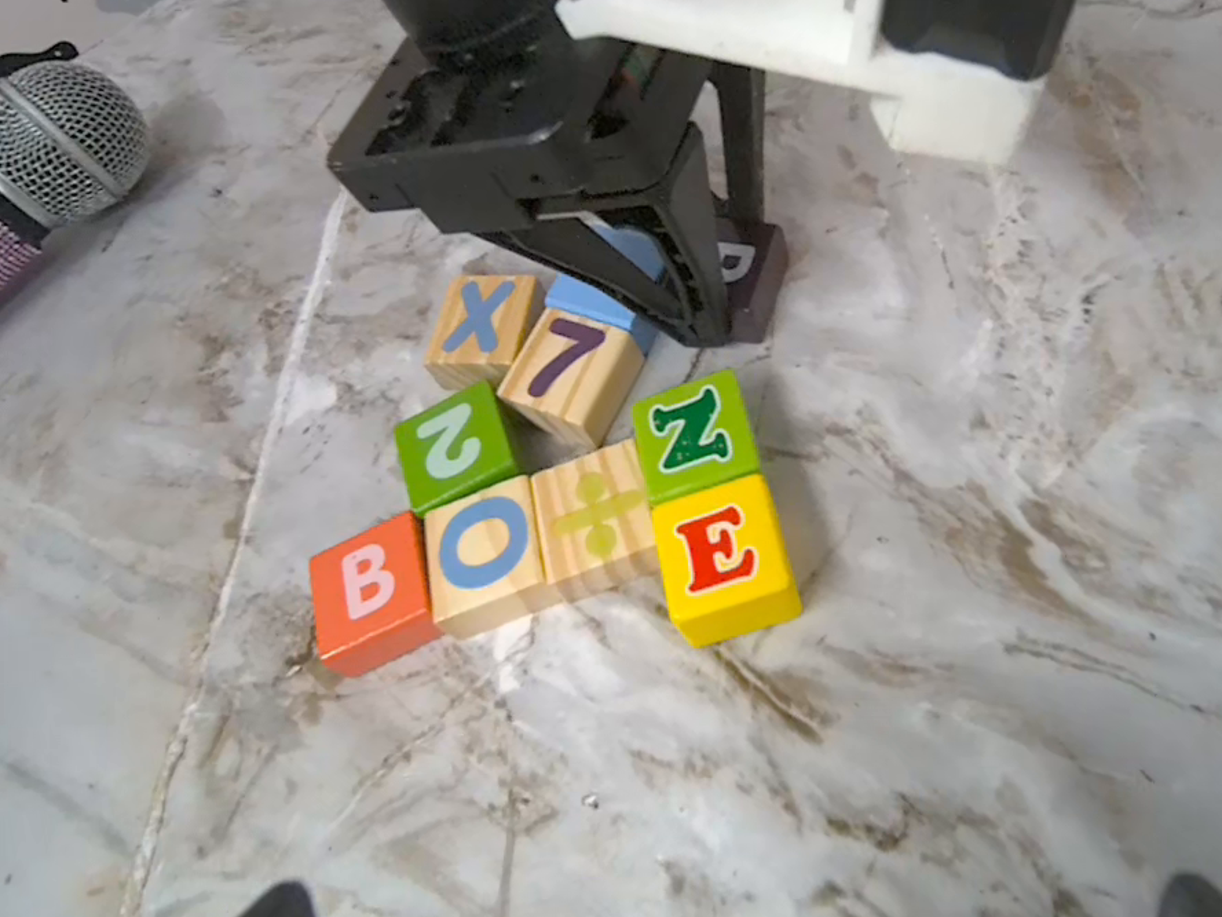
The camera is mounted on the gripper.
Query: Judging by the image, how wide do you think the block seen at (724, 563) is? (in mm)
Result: It's about 29 millimetres across.
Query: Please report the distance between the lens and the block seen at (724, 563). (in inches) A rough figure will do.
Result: I'd say 8 inches.
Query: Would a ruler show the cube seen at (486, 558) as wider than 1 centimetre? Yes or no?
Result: yes
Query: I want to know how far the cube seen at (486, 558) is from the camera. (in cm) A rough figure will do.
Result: 23 centimetres, roughly.
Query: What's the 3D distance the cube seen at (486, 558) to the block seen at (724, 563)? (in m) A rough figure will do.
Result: I get 0.06 metres.
